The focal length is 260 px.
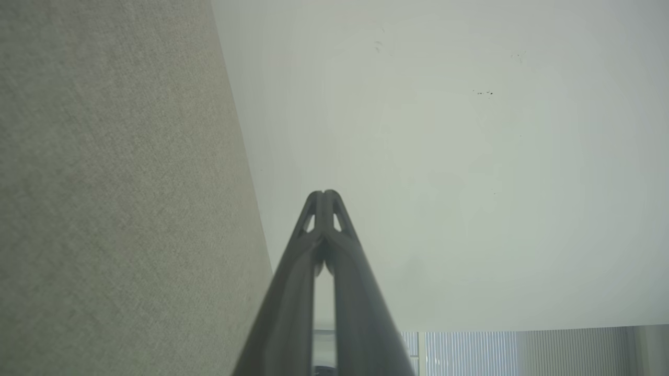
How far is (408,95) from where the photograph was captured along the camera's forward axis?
0.57 metres

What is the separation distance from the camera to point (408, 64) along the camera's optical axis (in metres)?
0.53

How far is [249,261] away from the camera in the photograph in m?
0.37

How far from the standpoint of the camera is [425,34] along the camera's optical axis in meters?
0.50

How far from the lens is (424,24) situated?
19.30 inches

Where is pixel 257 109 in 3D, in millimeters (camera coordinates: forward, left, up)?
(592, 174, 166)

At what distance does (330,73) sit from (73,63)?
47.1 cm

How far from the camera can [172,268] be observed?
205mm

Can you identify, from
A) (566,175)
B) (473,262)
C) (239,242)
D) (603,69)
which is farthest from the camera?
(473,262)

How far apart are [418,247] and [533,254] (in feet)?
1.19

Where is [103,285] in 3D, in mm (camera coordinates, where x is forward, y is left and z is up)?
(146, 137, -63)

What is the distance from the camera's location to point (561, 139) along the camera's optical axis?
623 mm

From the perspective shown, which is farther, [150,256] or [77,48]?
[150,256]

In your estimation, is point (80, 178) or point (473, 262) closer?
point (80, 178)

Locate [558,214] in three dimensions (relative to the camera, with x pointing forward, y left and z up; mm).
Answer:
(713, -649, -96)

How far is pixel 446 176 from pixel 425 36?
1.175 feet

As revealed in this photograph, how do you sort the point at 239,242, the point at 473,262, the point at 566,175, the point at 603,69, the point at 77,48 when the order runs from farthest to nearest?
the point at 473,262 → the point at 566,175 → the point at 603,69 → the point at 239,242 → the point at 77,48

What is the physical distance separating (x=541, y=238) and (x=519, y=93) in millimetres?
478

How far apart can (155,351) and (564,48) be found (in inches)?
31.71

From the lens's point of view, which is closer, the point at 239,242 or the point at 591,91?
the point at 239,242

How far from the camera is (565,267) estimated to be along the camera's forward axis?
0.83 metres

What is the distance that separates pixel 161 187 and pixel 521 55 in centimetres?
67.3

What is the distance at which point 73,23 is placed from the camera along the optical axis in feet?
0.41
